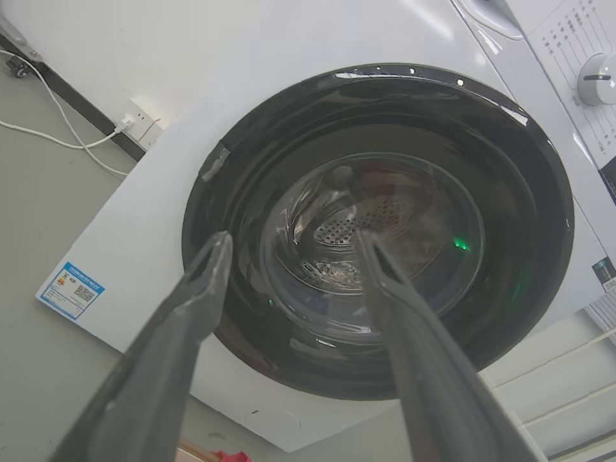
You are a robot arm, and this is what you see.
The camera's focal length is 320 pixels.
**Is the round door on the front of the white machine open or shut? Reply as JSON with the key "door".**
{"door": "shut"}

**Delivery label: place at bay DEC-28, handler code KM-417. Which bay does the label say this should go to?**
Bay DEC-28

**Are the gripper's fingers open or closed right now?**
They are open.

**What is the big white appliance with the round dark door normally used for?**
It is normally used for washing clothes.

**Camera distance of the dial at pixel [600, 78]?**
34 centimeters

